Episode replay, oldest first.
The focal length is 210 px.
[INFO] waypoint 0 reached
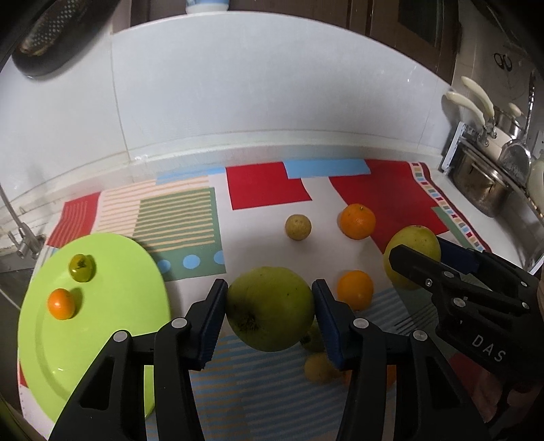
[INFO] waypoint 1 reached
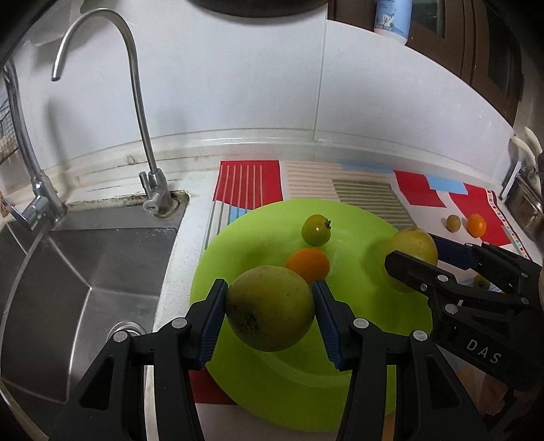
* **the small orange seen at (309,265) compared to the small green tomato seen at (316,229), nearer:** the small orange
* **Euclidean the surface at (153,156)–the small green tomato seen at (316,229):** 0.206 metres
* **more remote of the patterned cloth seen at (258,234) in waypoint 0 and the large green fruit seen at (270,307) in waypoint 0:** the patterned cloth
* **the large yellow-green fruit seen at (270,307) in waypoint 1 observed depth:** 0.092 metres
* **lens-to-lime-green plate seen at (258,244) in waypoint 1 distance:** 0.193 metres
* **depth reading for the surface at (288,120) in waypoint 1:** 0.284 metres
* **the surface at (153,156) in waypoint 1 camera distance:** 0.215 metres
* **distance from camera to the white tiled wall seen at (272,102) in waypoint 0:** 0.261 metres
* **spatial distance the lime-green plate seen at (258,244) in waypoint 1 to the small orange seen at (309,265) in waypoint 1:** 0.055 metres
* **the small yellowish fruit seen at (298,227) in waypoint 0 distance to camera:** 0.211 metres
